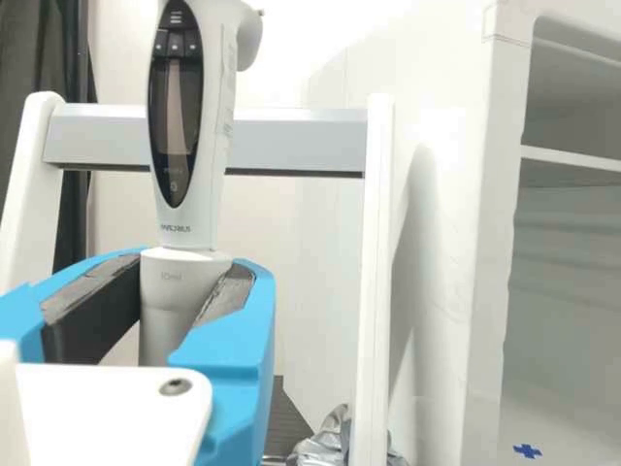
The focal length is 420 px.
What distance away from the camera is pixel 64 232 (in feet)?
3.508

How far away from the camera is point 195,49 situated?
11.1 centimetres

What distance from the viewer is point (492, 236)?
28.1cm

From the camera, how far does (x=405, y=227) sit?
34.8 centimetres

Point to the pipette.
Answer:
(221, 127)

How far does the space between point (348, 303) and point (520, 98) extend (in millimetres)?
234

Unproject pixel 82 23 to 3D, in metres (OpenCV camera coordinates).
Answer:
(-0.588, -0.531, 1.087)

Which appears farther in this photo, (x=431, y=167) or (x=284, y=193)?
(x=284, y=193)

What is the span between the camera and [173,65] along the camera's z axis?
11.1cm

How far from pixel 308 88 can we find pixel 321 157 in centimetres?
28.3

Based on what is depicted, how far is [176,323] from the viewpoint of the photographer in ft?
0.395

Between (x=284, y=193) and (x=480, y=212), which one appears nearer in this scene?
(x=480, y=212)

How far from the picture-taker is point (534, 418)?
18.86 inches

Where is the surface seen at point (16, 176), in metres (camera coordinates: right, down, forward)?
(-0.226, -0.043, 0.325)

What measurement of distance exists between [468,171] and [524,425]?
0.332 metres

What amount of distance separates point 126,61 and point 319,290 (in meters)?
0.961

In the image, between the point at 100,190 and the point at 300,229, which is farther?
the point at 100,190

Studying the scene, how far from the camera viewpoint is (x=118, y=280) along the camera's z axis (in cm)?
11.1
